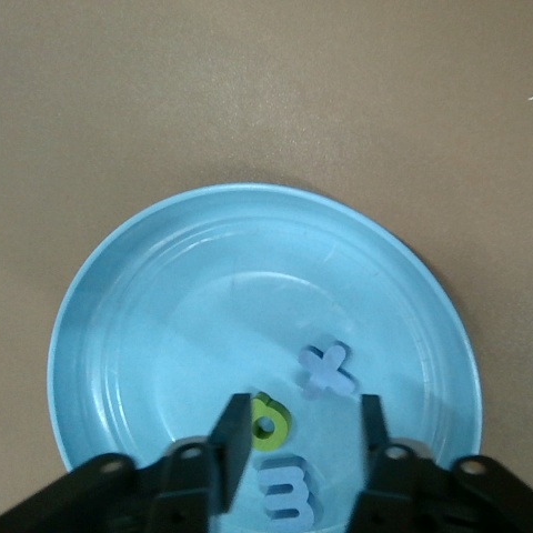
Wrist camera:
- camera range to the blue plate located at x=195, y=308: 21.3 centimeters
- the blue plate located at x=195, y=308 vertical displacement from fingertip boresight, wrist camera: 4.0 centimeters up
- gripper lateral delta to the blue plate located at x=195, y=308: 5.7 centimeters left
